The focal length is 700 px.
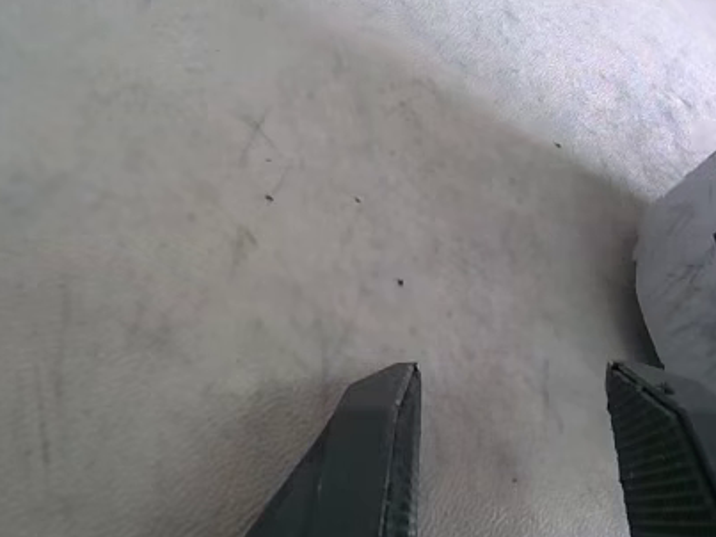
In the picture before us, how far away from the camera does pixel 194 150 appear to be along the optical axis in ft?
0.377

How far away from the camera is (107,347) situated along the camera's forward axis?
0.089 metres

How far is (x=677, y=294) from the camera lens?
0.129m

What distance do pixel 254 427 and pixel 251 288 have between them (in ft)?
0.072

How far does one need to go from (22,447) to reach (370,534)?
0.040 meters

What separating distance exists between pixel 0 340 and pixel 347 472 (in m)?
0.043

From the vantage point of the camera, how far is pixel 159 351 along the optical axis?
0.302 feet

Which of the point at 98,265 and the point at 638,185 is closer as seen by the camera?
the point at 98,265

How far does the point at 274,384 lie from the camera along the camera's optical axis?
96mm

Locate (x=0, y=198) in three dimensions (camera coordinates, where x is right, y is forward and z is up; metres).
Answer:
(-0.045, 0.095, 0.009)

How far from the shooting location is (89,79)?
4.46 inches

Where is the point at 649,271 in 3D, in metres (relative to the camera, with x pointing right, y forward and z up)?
(0.062, 0.144, 0.000)

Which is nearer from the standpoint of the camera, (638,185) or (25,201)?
(25,201)

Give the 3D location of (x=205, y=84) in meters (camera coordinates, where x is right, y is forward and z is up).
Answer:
(-0.025, 0.124, 0.031)

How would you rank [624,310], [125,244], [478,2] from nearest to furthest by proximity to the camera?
[125,244] < [624,310] < [478,2]

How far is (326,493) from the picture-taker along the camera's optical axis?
76 mm

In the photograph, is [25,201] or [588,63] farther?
[588,63]

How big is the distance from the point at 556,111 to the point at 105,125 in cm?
11.6

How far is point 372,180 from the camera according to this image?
0.428 feet

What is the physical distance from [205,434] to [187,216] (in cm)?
3.5

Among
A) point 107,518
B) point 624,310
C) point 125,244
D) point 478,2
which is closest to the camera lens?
point 107,518

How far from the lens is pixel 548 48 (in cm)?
20.1

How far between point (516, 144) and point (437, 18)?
0.041 metres
